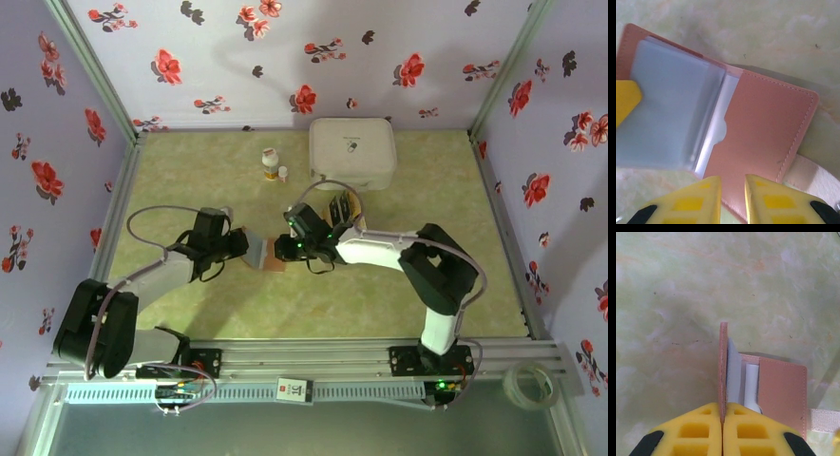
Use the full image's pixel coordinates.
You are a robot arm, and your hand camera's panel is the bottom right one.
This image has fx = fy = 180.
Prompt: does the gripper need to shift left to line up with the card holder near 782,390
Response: no

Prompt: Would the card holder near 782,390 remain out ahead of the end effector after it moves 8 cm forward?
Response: no

